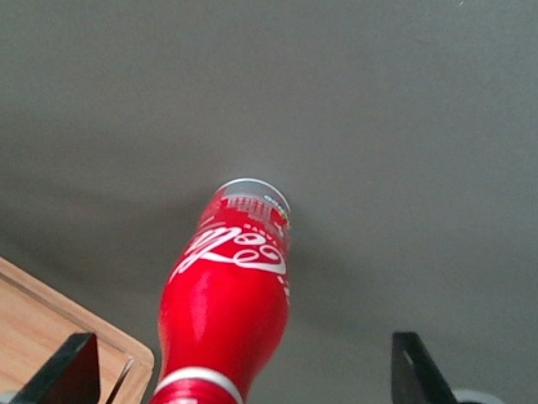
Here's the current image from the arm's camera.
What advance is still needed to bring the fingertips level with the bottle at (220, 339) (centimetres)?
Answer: approximately 0.8 cm
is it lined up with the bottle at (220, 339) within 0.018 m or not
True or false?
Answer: true
